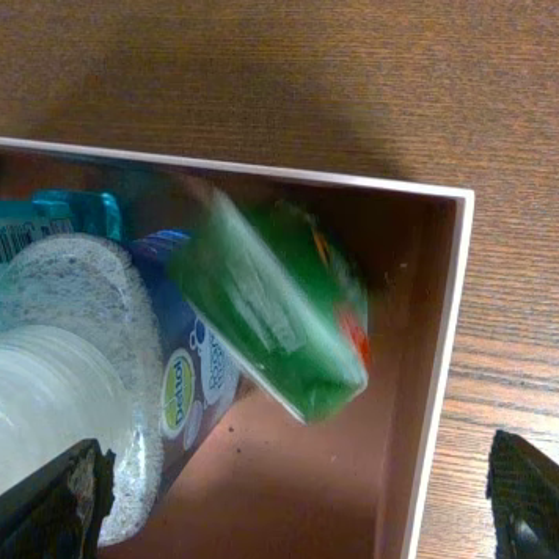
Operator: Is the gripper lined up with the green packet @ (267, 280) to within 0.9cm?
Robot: No
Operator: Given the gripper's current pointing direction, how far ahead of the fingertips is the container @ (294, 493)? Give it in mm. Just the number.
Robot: 95
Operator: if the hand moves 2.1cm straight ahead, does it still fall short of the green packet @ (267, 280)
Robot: Yes
